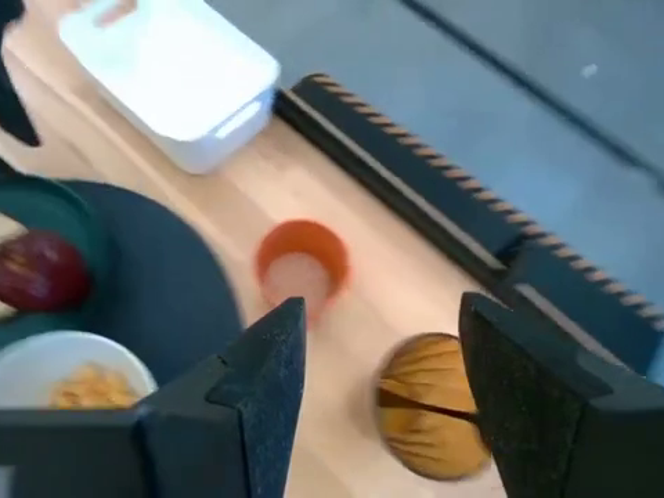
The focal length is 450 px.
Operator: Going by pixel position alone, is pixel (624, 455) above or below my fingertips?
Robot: below
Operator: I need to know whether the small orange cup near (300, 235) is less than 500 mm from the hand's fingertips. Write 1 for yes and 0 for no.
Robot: 1
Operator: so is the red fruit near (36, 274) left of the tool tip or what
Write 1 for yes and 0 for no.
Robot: 1
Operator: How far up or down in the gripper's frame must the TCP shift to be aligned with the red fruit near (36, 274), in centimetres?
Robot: down 9.0 cm
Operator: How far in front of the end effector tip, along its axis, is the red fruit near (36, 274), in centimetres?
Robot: 22.8 cm
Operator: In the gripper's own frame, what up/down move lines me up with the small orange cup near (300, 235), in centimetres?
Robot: down 7.7 cm
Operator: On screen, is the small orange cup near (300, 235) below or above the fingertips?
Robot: above
